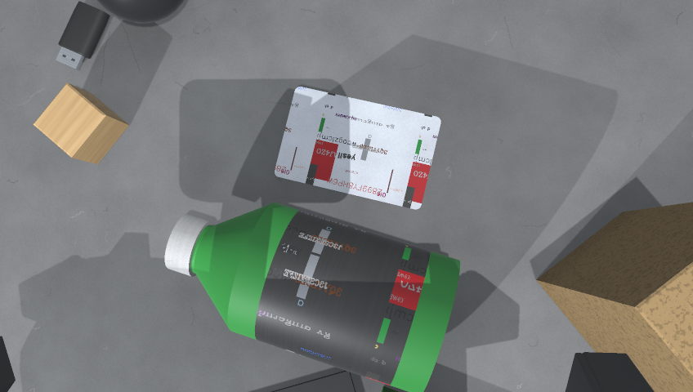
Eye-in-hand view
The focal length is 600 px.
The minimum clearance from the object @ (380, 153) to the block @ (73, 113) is 91 millimeters.
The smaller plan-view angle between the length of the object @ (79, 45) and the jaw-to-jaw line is 68 degrees.
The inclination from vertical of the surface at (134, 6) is 25 degrees.
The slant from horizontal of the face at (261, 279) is 3 degrees.
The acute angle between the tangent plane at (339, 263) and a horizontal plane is 28 degrees.
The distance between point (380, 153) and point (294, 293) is 106 millimeters.
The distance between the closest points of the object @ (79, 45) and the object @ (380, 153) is 121 millimeters.
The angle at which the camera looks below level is 83 degrees.
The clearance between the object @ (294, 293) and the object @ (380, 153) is 26 millimeters.
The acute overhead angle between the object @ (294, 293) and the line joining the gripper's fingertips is 16 degrees.
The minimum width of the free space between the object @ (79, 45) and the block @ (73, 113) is 16 millimeters.
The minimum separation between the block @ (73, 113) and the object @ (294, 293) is 72 millimeters.
